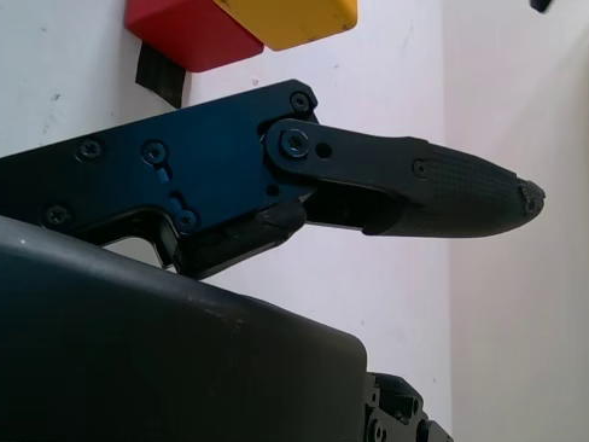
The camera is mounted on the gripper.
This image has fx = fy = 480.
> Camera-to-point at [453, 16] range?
about 75.0cm
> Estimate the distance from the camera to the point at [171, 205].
about 8.3cm
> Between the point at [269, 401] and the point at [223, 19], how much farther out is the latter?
about 12.4cm
